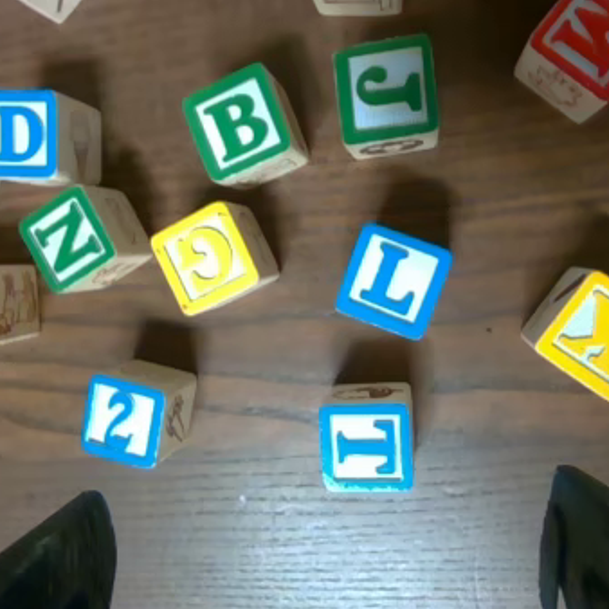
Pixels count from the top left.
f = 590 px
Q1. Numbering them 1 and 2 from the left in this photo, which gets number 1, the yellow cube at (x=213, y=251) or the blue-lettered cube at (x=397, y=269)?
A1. the yellow cube

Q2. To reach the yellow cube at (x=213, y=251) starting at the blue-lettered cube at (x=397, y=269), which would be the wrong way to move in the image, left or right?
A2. right

